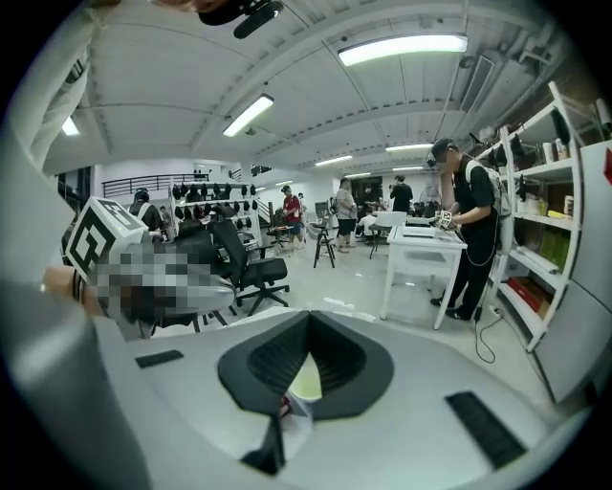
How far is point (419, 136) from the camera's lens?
8.921ft

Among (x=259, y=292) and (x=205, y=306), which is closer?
(x=205, y=306)

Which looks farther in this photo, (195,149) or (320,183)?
(320,183)

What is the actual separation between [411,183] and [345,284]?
4.852 m

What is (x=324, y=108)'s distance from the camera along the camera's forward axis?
207.2 centimetres

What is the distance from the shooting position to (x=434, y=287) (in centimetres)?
149.9

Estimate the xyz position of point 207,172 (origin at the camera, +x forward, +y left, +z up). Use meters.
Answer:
(7.564, 6.649, 4.438)

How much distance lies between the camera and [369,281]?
1.918 metres

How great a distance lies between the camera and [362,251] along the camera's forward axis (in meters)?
3.217

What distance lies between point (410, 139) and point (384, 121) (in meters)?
1.324

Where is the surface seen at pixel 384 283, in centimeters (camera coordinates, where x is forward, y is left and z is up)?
(182.2, -102.6, -58.0)

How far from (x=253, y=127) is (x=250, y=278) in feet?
9.949

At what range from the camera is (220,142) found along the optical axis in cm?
272.1

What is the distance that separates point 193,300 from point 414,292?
206.4cm

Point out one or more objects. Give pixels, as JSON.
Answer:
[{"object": "cup", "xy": [306, 380]}]

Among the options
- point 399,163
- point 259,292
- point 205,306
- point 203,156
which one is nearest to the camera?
point 205,306

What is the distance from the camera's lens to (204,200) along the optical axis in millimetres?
2665

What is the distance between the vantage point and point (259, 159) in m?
3.913
